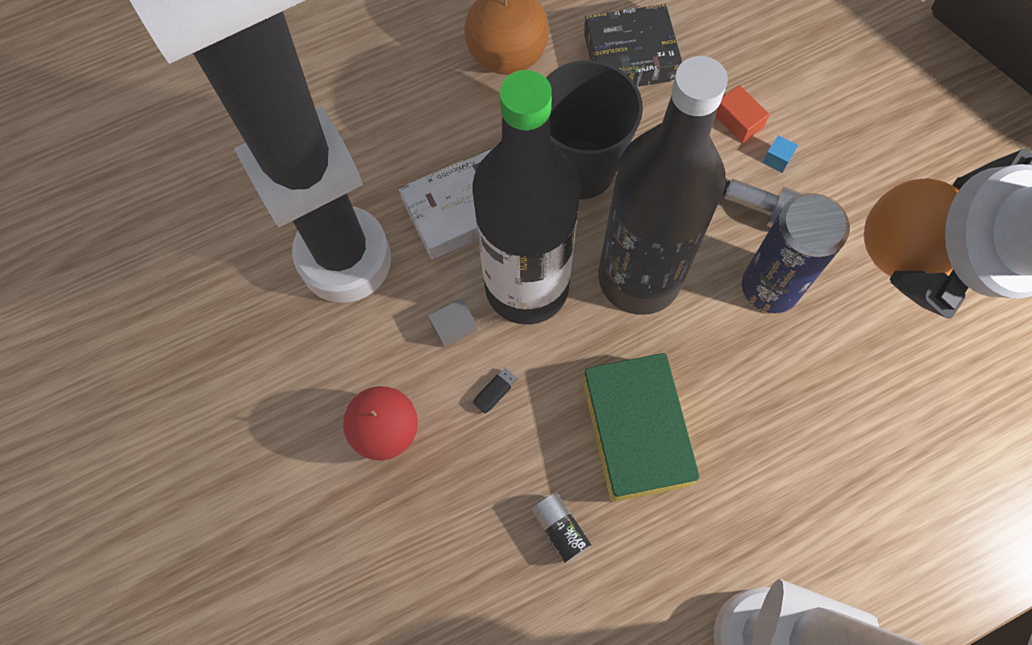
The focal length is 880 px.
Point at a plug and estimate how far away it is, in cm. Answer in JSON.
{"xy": [494, 391], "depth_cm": 75.3}
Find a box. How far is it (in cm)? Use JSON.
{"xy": [635, 43], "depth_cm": 84.8}
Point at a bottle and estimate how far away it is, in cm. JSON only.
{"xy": [526, 207], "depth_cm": 58.9}
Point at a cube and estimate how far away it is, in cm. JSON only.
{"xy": [780, 153], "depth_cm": 81.3}
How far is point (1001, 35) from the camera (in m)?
0.82
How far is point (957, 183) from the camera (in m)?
0.62
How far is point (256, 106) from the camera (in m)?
0.47
